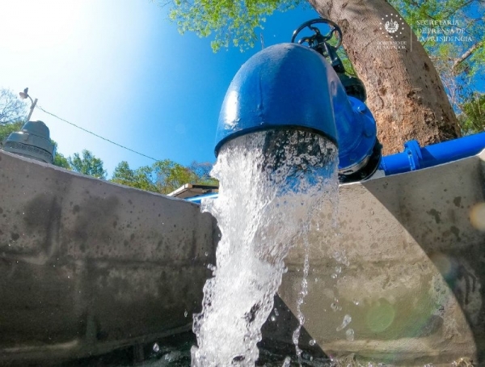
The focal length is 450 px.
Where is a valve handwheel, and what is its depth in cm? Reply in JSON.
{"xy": [318, 34], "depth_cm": 248.3}
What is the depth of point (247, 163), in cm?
195.2
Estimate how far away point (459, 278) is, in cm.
227.6
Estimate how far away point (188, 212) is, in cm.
269.9
